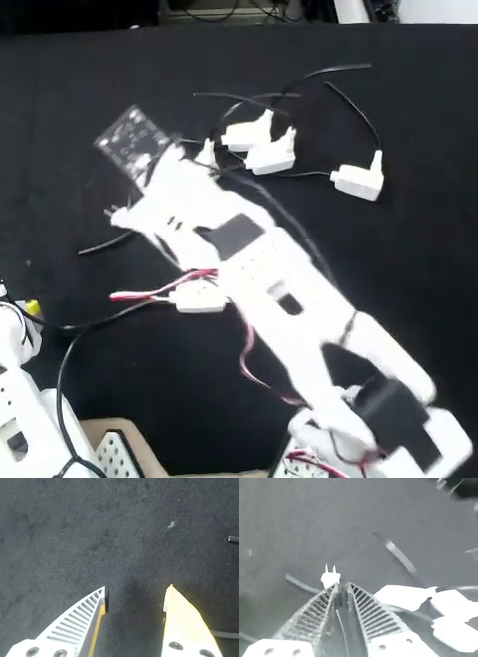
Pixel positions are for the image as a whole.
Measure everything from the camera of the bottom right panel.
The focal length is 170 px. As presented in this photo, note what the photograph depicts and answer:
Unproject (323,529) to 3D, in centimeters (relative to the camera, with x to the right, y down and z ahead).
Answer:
(-5.5, -6.1, 27.3)

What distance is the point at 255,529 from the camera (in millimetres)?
253

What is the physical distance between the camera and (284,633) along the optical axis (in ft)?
0.270

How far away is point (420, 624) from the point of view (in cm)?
24.5

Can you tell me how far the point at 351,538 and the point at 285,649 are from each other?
222mm

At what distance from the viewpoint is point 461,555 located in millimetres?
303

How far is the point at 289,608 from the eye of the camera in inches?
8.74

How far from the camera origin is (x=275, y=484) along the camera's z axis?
28.8 centimetres

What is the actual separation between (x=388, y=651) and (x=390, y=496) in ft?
1.006

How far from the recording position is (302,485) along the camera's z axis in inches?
11.65

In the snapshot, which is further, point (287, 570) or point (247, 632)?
point (287, 570)

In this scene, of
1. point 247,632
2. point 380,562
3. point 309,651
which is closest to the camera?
point 309,651

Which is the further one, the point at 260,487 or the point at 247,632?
the point at 260,487

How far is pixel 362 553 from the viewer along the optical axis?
0.886ft

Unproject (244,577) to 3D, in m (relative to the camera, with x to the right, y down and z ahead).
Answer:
(-0.151, 0.013, 0.226)

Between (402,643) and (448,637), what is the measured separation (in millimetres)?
206

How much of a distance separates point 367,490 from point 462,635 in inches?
11.02
